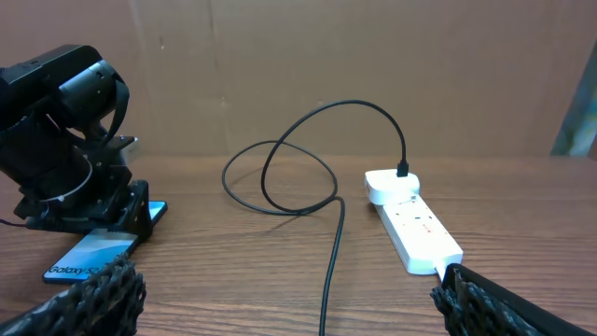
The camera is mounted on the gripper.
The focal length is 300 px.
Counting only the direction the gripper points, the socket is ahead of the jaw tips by 0.239m.
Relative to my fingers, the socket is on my right.
